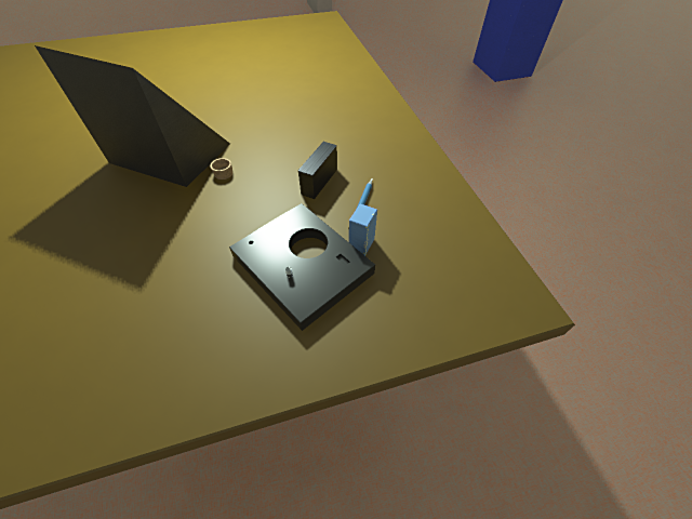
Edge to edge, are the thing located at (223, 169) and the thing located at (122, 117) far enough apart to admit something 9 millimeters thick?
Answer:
Yep
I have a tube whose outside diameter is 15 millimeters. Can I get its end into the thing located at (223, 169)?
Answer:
Yep
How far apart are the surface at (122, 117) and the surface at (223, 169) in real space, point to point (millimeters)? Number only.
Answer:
146
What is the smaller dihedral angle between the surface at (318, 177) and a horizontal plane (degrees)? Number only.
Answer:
89
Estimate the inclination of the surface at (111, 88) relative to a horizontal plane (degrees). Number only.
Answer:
90
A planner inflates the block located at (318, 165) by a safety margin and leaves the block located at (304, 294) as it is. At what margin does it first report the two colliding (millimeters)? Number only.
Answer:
33
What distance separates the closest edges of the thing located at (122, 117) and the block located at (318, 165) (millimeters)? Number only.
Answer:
170
